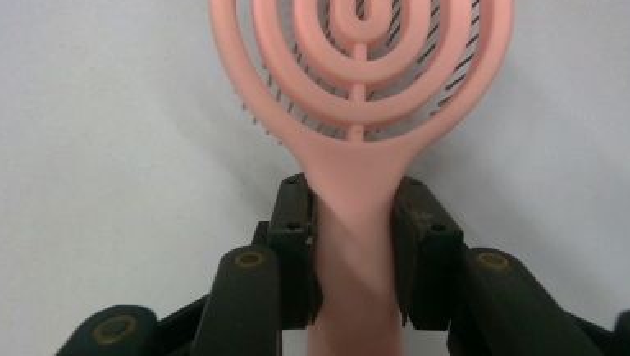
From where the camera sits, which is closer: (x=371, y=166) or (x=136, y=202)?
(x=371, y=166)

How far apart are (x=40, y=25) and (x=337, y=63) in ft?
0.402

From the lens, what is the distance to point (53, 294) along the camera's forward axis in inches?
4.58

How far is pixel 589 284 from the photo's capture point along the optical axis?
0.123 metres

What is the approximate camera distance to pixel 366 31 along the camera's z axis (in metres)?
0.072

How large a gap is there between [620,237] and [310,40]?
0.132 m

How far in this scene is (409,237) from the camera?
68mm

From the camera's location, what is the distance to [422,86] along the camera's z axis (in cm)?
7.3

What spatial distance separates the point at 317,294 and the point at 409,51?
5.4 centimetres

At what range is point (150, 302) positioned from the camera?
117 millimetres

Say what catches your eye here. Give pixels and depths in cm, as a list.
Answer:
- handle (356, 235): 7.3 cm

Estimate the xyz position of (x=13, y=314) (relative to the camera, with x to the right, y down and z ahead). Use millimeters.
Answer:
(-99, 45, 115)

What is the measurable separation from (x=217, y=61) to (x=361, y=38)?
0.242 feet

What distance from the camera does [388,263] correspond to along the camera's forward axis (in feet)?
0.244

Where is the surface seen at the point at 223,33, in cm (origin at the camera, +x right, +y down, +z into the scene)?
(-1.8, -2.9, 7.1)

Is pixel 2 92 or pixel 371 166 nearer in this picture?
pixel 371 166

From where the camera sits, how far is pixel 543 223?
0.126 m
